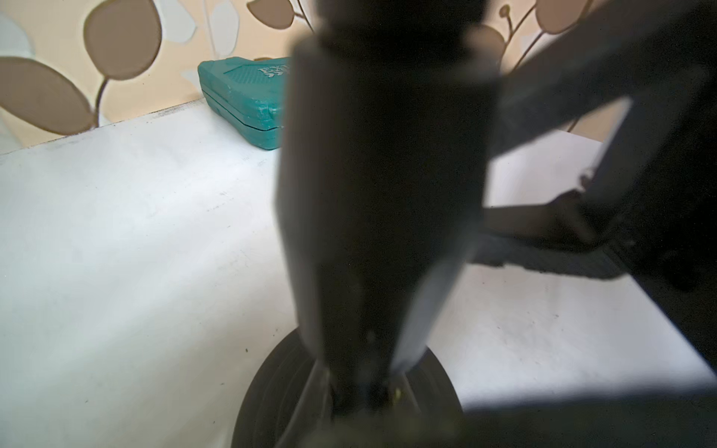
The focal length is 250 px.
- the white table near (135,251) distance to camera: 19.7 cm
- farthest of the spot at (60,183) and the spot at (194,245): the spot at (60,183)
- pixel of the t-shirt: not visible
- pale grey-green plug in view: N
